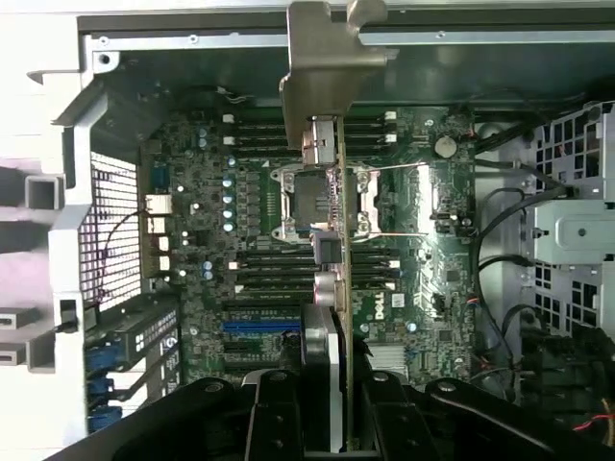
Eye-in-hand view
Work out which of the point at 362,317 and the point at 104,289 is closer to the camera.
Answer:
point at 104,289
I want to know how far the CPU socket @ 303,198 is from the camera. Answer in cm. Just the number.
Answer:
36
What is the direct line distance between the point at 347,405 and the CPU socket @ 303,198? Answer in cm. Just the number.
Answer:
26
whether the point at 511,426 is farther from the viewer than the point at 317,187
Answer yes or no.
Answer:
no
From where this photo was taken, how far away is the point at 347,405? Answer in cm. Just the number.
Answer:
12
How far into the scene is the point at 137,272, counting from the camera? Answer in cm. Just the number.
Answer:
32
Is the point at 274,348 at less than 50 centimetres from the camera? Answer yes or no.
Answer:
yes
